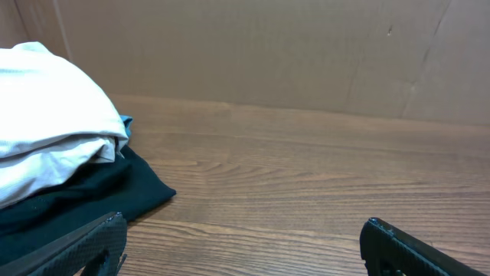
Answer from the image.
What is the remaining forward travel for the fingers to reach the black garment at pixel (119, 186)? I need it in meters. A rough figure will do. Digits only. 0.17
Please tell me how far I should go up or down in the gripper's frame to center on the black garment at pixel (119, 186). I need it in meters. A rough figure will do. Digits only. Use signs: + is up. -0.11
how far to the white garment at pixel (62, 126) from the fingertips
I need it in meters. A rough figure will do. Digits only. 0.23
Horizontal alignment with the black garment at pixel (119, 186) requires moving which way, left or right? left
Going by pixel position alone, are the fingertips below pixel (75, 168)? yes
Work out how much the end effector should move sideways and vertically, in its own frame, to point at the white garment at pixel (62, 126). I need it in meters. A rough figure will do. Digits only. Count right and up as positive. -0.18, -0.02
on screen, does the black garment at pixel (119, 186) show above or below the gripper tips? above
